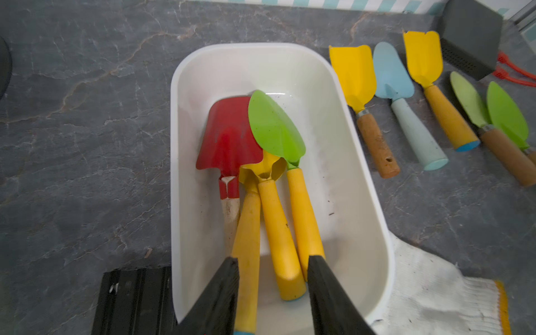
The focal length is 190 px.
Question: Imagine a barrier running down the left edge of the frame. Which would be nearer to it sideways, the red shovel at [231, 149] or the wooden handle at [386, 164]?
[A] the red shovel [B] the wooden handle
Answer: [A] the red shovel

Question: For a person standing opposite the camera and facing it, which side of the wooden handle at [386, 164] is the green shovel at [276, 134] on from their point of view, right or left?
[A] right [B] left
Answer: [A] right

